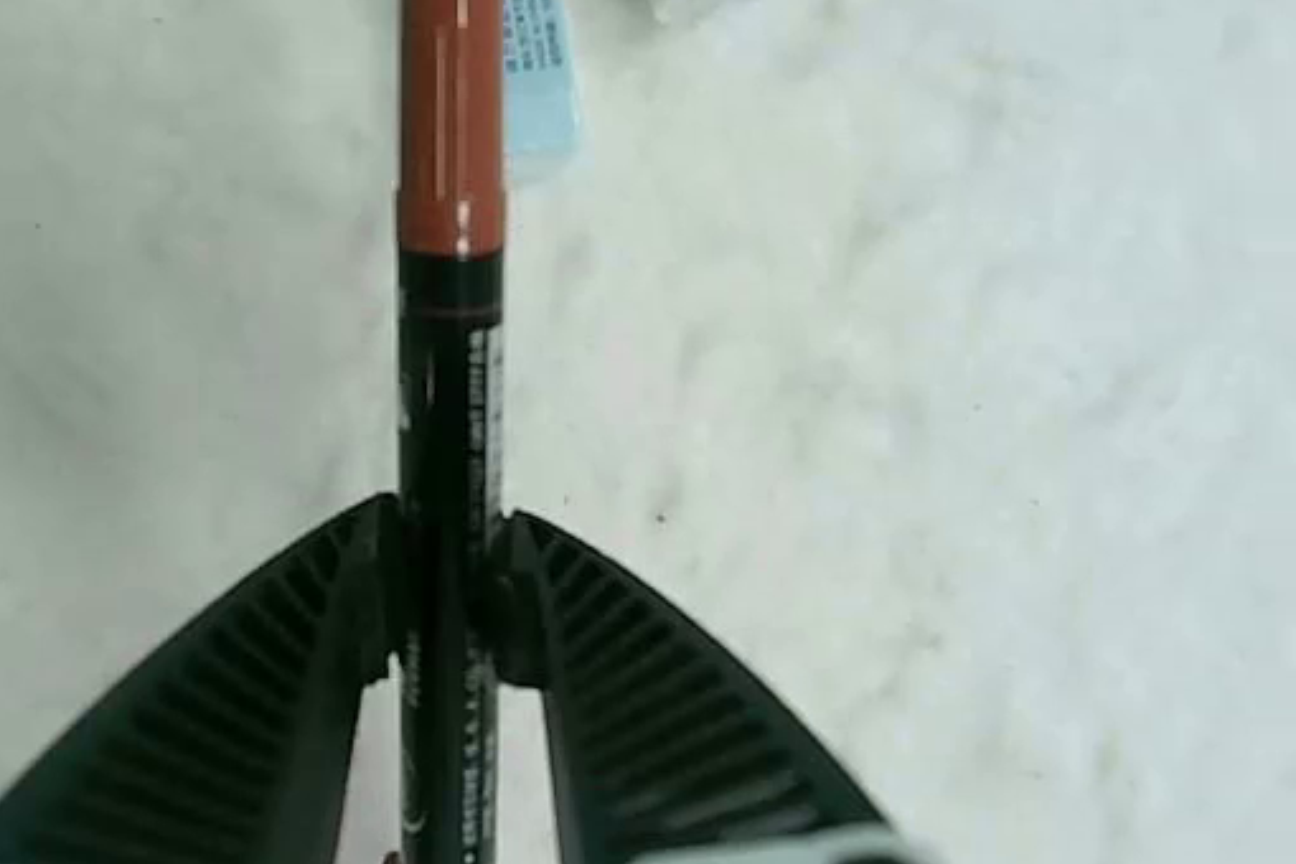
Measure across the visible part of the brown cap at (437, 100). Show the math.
Real size ~ 1.0 cm
Endpoints: (402, 100), (501, 100)
Size in the image = 501 - 402 = 99 px
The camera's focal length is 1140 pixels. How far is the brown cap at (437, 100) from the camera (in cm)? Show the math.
Depth = focal length * real size / size in the image = 1140 * 1.0 / 99 = 11.5 cm
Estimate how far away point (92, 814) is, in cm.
9.0
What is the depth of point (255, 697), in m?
0.10
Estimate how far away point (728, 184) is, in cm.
19.9
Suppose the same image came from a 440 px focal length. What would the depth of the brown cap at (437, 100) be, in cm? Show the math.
Depth = focal length * real size / size in the image = 440 * 1.0 / 99 = 4.4 cm
